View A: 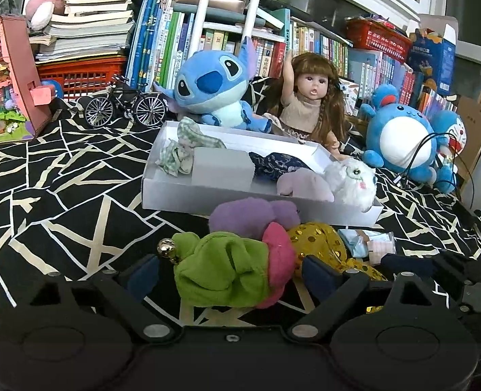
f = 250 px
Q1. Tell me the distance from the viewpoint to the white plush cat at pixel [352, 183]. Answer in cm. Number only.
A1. 31.9

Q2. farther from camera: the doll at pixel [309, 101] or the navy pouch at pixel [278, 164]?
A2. doll

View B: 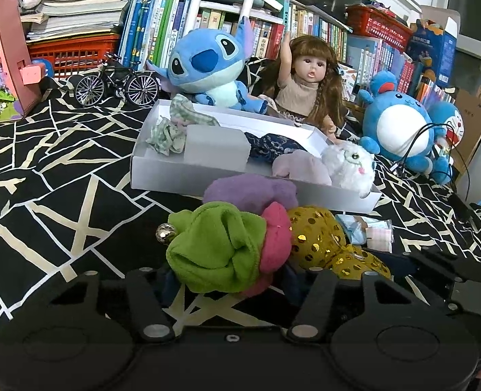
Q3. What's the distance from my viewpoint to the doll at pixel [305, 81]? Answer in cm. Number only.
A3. 48.7

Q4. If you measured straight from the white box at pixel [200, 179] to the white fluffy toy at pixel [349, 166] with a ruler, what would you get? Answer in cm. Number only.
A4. 19.6

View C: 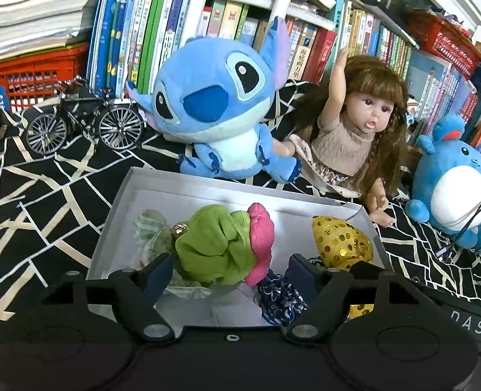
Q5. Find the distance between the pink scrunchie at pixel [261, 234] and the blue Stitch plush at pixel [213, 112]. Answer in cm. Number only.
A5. 14.5

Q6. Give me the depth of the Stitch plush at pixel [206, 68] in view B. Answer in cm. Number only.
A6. 40.1

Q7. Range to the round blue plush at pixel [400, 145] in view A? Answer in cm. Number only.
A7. 52.0

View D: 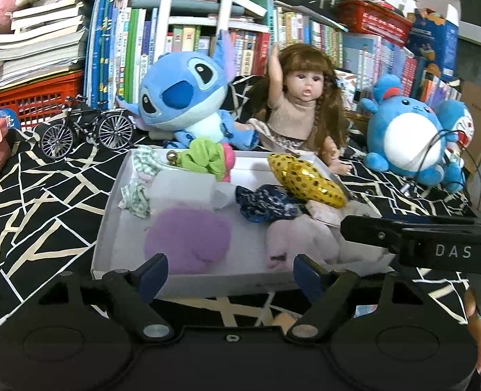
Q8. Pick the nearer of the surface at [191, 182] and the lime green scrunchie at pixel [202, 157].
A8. surface at [191, 182]

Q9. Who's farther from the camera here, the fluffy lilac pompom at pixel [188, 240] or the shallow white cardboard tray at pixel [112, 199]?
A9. shallow white cardboard tray

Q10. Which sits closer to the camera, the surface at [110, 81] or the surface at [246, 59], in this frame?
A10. surface at [110, 81]

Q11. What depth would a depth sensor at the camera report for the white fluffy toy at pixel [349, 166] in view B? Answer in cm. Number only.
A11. 31.0

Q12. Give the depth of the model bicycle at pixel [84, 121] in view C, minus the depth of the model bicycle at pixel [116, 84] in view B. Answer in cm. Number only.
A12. -12.6

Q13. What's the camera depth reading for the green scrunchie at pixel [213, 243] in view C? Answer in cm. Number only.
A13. 16.3

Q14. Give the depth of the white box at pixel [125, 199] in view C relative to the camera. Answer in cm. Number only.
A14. 24.1

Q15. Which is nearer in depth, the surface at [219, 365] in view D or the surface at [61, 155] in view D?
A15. surface at [219, 365] in view D

